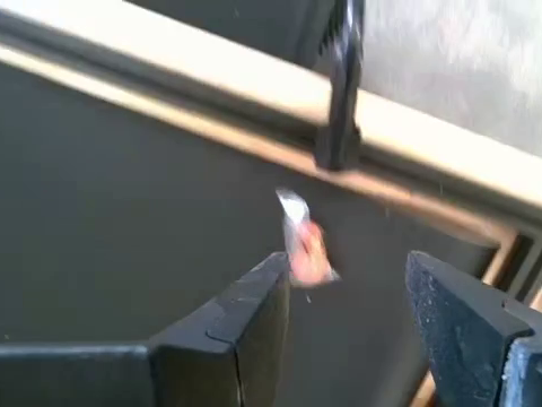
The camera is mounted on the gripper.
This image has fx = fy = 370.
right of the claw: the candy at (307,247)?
Nope
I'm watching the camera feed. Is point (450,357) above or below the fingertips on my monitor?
Below
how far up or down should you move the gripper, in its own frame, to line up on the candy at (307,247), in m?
0.06 meters down
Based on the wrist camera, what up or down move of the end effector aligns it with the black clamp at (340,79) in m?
0.05 meters up
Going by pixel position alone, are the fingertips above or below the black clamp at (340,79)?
Below
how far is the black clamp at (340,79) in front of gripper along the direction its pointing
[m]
Around 0.10 meters
